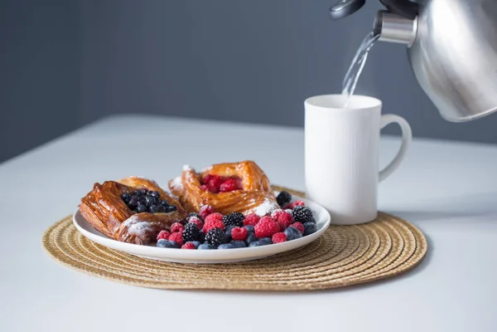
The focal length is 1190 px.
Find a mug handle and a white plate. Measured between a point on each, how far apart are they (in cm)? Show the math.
Mug handle: pixel (402, 146), depth ≈ 121.6 cm
White plate: pixel (205, 255), depth ≈ 101.5 cm
Difference in the image plane ≈ 21.8 cm
Depth difference = 121.6 - 101.5 = 20.1 cm
Total distance = sqrt(difference in the image plane^2 + depth difference^2) = sqrt(21.8^2 + 20.1^2) = 29.7 cm
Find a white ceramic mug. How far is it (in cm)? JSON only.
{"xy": [348, 154], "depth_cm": 115.5}
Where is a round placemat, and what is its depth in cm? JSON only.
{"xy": [271, 272], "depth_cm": 102.0}
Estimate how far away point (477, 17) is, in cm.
102.2
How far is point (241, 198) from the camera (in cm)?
113.4
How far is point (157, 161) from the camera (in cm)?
142.4
